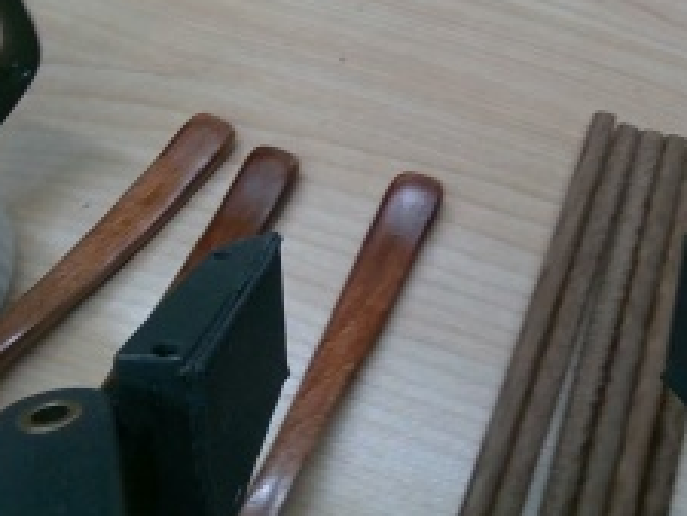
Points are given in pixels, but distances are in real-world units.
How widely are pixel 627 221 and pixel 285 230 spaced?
3.71 inches

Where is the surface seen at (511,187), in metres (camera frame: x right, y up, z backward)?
(0.049, 0.021, -0.190)

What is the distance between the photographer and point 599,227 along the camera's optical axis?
0.563 feet

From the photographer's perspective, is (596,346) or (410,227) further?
(410,227)

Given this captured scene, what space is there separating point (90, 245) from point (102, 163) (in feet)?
0.115

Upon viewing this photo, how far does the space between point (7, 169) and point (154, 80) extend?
2.04 inches

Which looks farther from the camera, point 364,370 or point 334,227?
point 334,227

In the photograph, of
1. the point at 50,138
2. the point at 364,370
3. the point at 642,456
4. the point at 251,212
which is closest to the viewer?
the point at 642,456

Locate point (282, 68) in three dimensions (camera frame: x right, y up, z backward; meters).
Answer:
(-0.020, 0.063, -0.223)

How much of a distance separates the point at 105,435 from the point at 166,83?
0.180 metres

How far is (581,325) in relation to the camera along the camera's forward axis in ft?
0.531

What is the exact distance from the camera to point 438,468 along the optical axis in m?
0.151

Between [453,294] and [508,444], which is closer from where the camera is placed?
[508,444]

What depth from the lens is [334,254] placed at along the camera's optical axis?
0.604 feet

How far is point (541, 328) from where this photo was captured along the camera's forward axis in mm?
159

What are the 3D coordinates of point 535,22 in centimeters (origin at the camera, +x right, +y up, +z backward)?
(6.8, 8.3, -22.5)

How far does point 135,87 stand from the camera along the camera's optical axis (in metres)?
0.225

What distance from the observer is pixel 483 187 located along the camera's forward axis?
0.191 metres

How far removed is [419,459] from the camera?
0.502 ft

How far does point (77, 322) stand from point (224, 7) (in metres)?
0.126

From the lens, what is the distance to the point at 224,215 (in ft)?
0.610

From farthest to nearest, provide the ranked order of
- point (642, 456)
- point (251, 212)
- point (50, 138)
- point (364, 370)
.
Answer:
point (50, 138) → point (251, 212) → point (364, 370) → point (642, 456)

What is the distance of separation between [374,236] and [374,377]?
0.128 ft
